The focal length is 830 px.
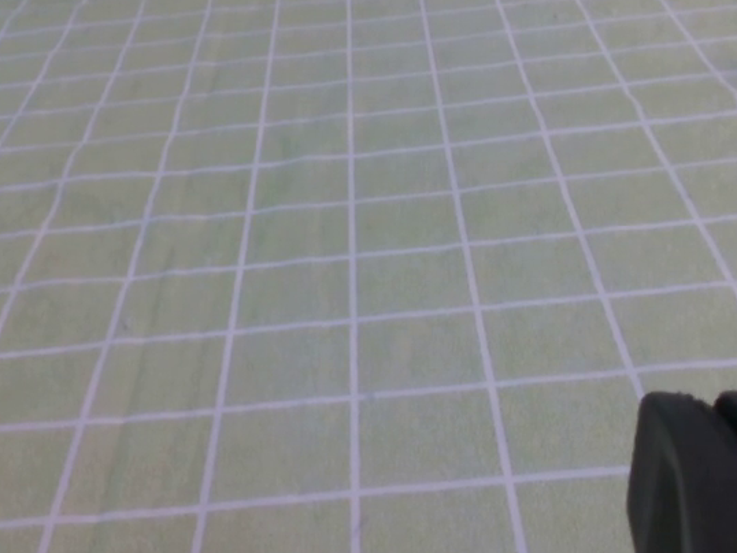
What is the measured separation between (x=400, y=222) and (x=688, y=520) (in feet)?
0.94

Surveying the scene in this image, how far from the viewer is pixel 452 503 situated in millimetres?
254

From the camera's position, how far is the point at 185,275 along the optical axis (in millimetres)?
349

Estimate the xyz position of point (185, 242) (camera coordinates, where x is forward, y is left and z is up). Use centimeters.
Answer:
(36.6, 8.0, 1.5)

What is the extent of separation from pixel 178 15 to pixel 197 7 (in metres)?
0.01

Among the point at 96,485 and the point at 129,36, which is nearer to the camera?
the point at 96,485

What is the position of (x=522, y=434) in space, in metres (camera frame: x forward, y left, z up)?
(0.271, -0.051, -0.052)

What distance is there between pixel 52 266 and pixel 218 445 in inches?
5.25

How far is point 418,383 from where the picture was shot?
0.29m

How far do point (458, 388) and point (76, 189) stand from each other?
223 mm

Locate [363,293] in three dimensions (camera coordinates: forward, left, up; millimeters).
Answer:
(330, 2, -7)

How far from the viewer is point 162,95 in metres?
0.47

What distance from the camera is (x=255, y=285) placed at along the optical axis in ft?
1.11

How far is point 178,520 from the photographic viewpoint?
25.9 cm

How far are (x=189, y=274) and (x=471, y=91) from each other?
190 millimetres

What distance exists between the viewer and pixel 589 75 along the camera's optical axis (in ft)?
1.46

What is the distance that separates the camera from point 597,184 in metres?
0.37

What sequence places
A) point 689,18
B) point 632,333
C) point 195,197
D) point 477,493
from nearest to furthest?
point 477,493 < point 632,333 < point 195,197 < point 689,18

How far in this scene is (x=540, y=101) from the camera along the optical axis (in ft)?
1.41

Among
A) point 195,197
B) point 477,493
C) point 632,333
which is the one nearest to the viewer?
point 477,493

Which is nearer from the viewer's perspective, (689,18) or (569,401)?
(569,401)

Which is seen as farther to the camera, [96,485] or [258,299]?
[258,299]
